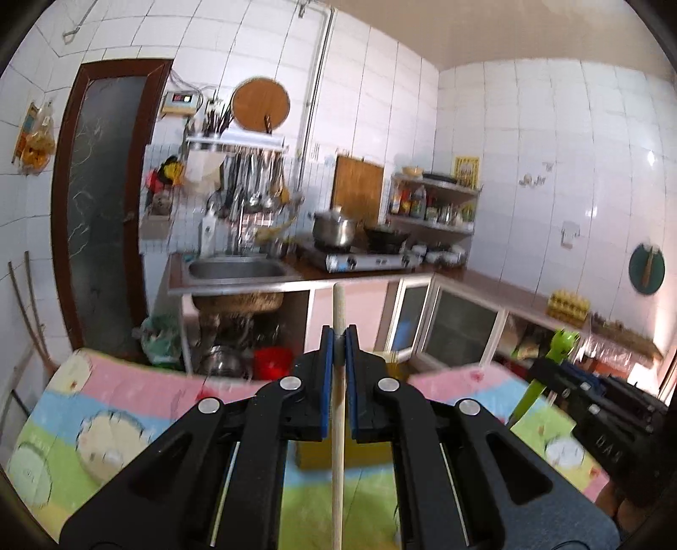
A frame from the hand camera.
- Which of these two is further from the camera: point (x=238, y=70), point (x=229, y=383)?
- Point (x=238, y=70).
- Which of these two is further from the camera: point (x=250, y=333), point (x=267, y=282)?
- Point (x=250, y=333).
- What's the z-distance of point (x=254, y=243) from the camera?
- 1.46 meters.
